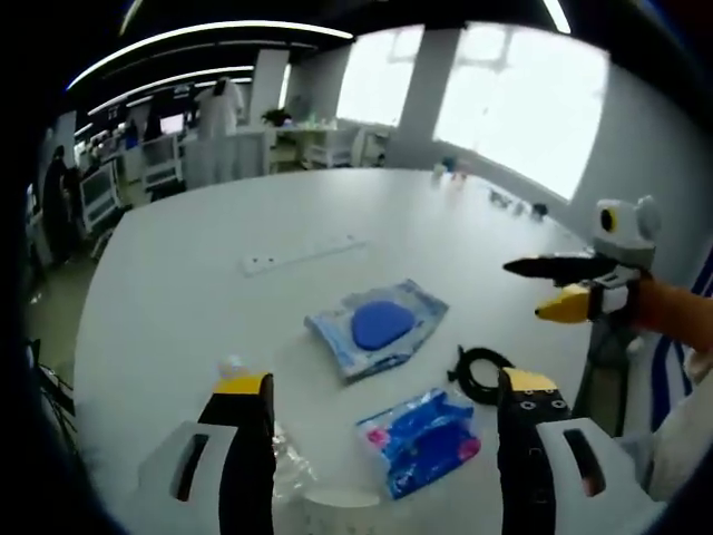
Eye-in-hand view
The photo places the spot at (x=517, y=101) at a depth of 157.1 cm.
The photo places the spot at (x=207, y=167) at a depth of 84.9 cm.
The photo places the spot at (x=188, y=172) at a depth of 78.8 cm.
The photo places the spot at (x=283, y=326) at a depth of 32.8 cm.
The photo places the spot at (x=204, y=162) at a depth of 82.4 cm.
